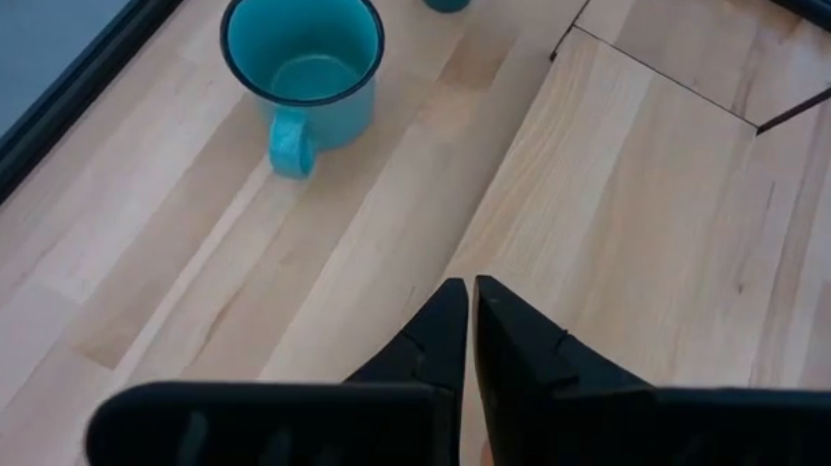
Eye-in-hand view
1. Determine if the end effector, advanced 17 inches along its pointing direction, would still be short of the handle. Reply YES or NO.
NO
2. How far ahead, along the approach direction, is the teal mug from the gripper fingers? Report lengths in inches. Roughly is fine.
around 12 inches
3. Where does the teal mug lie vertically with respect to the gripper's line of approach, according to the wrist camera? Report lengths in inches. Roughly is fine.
3 inches up
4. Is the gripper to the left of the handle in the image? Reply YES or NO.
NO
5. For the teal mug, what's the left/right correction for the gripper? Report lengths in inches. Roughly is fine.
5 inches to the left
